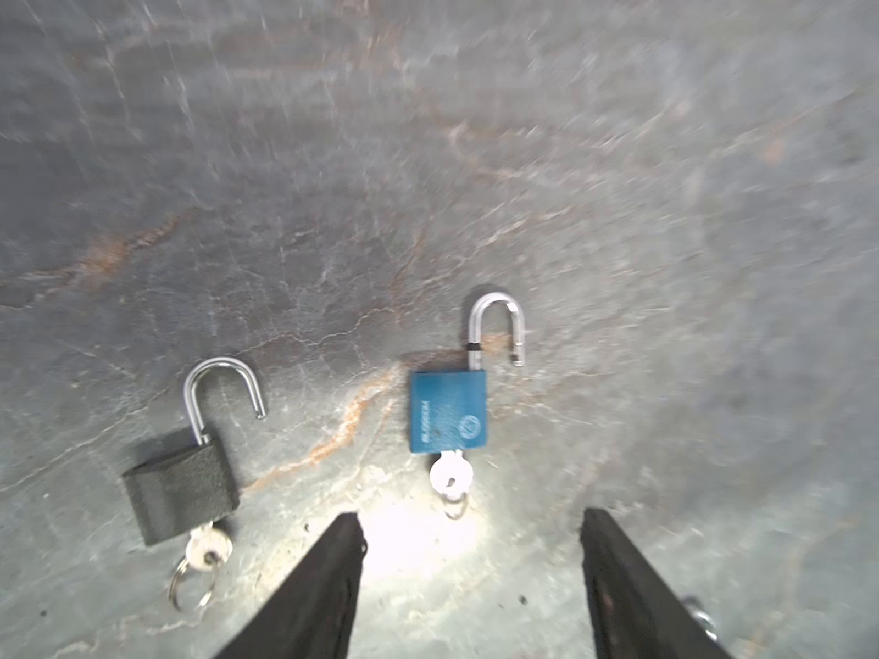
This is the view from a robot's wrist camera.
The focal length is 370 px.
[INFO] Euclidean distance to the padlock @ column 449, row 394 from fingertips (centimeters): 8.2
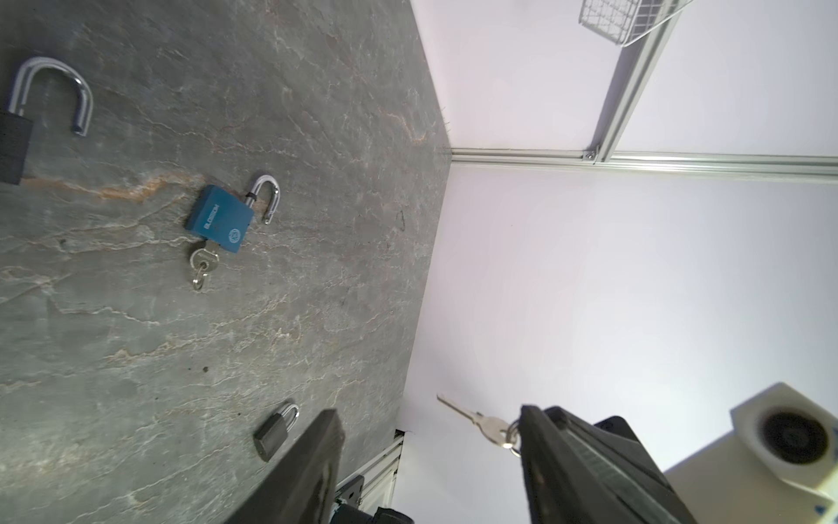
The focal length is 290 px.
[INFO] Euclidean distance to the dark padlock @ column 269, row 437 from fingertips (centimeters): 27.2
